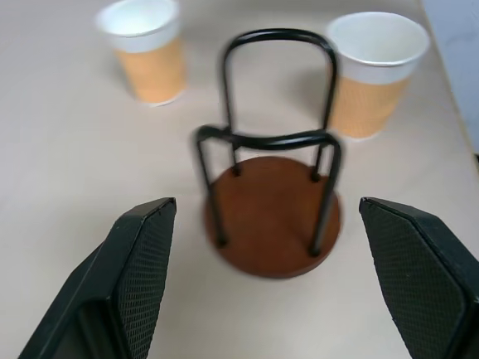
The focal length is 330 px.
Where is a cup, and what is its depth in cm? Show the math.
Position in the image: (379, 46)
Edges: (376, 12), (382, 127)
Apparent size = sqrt((382 - 376)^2 + (127 - 12)^2) = 115 px
Real size: about 9.3 cm
Distance = focal length * real size / apparent size = 330 * 9.3 / 115 = 26.7 cm
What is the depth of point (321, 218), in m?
0.19
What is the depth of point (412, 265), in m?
0.07
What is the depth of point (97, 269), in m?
0.06
